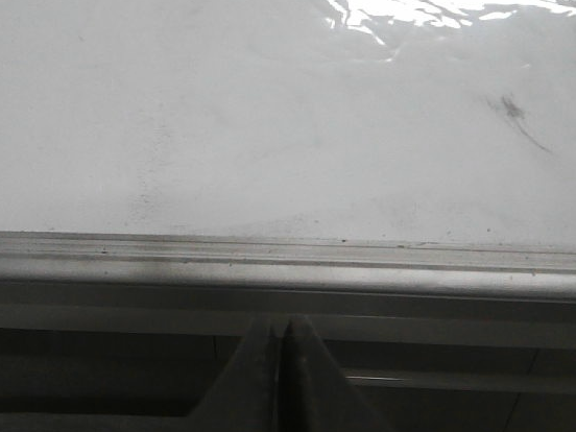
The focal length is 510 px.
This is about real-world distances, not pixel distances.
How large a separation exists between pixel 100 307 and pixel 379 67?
0.496 feet

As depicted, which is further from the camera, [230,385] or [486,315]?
[486,315]

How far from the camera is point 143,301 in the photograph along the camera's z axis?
8.25 inches

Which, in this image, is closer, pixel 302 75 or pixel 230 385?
pixel 230 385

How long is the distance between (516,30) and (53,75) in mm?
193

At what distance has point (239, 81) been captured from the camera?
0.215 meters

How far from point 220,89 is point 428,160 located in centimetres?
9.1

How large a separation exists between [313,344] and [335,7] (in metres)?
0.164

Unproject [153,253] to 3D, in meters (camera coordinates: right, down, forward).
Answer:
(-0.056, 0.015, 0.213)

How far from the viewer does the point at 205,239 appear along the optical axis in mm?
212

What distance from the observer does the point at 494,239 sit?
0.206m

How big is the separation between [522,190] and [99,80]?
0.179 meters

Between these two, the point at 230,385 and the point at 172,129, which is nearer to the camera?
the point at 230,385

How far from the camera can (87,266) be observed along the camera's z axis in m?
0.211

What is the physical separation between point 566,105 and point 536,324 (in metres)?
0.087

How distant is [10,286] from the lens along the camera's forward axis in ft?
0.690

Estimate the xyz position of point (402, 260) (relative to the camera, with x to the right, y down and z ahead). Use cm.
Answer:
(4.6, 1.8, 20.8)

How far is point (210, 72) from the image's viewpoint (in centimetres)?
21.6

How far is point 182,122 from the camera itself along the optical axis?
21.5cm

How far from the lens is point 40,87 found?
0.715 feet

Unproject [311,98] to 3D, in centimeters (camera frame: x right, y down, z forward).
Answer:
(1.0, -4.9, 21.3)
